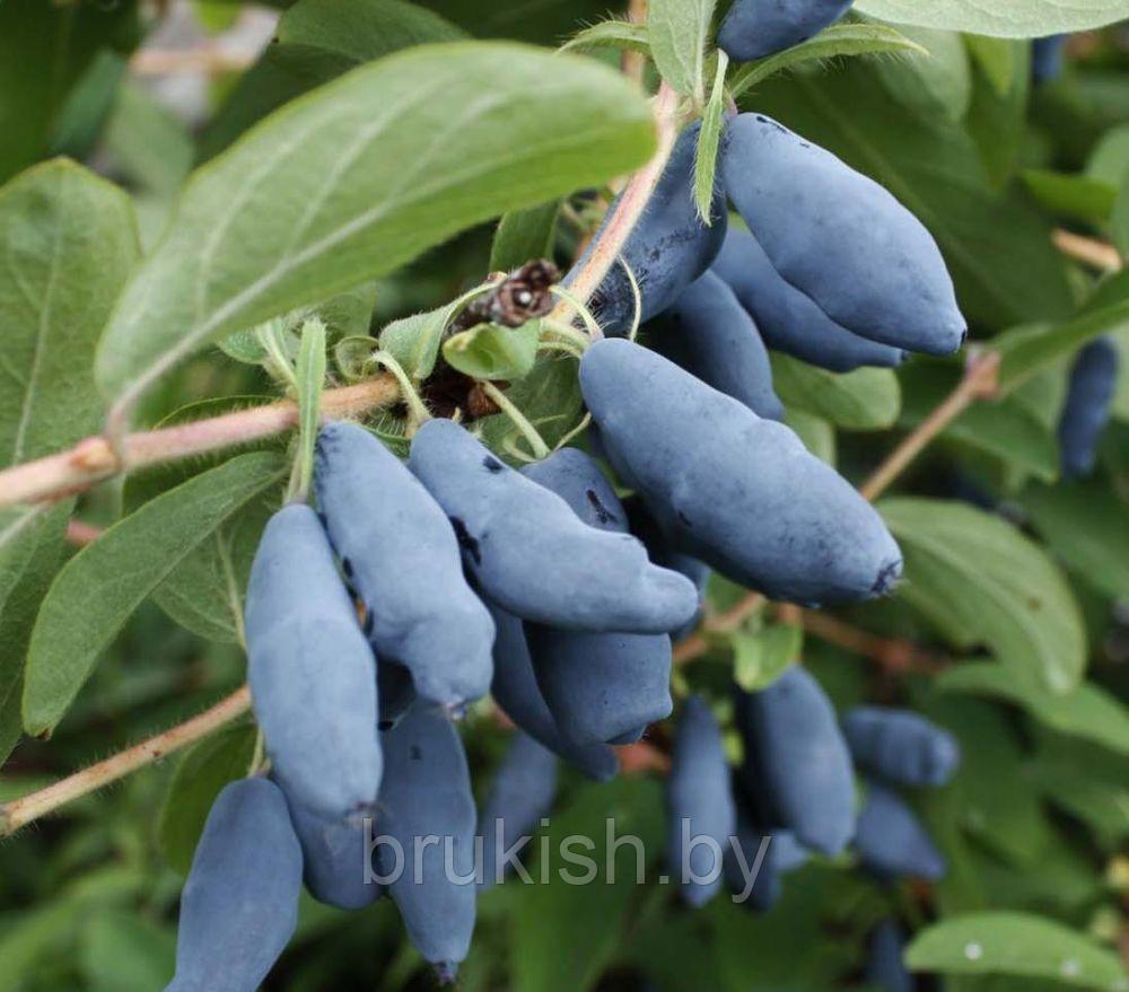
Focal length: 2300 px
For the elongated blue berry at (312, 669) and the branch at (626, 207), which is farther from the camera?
The branch, by depth.
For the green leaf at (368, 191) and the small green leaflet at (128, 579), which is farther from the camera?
The small green leaflet, by depth.
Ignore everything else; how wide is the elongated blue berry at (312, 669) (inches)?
Just about 0.4 inches.
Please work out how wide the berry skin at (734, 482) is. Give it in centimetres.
Close to 1.3 centimetres.
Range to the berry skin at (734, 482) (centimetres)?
Roughly 18.5 centimetres.
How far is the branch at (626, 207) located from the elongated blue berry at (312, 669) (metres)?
About 0.058 metres, straight-line.
